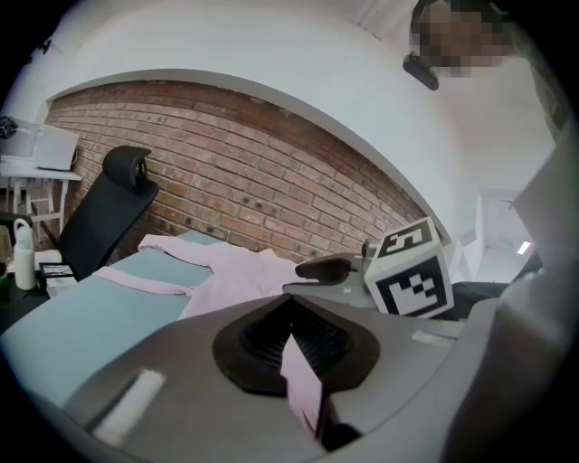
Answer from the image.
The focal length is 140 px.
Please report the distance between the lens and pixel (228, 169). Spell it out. Fifty-four centimetres
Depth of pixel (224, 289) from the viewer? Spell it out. Twenty-six centimetres
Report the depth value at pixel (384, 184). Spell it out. Seventy-three centimetres
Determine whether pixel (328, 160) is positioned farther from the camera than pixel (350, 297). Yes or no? Yes
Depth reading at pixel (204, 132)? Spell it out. Forty-nine centimetres
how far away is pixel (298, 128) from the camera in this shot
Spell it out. Fifty-seven centimetres
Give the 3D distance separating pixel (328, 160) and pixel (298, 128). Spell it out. Twenty-two centimetres
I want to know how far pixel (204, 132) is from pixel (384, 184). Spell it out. One hundred two centimetres
